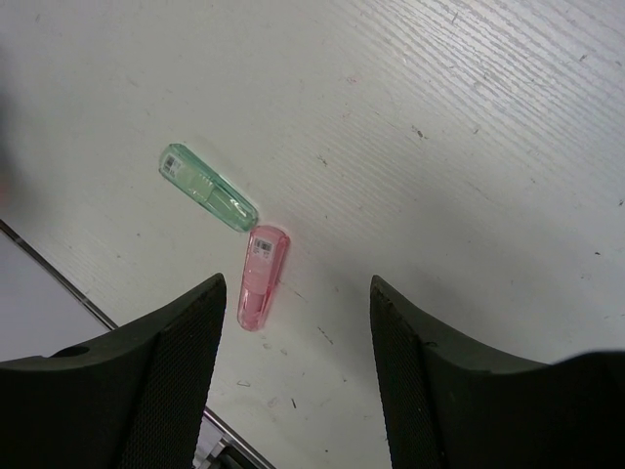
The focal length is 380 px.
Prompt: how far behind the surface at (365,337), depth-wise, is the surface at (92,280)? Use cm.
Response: 8.9

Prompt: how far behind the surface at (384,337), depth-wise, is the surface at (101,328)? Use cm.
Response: 25.3

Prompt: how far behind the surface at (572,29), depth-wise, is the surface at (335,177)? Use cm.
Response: 6.3

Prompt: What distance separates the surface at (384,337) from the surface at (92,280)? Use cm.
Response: 33.5

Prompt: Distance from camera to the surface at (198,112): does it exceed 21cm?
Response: yes

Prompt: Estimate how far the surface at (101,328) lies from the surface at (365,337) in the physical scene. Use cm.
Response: 26.2

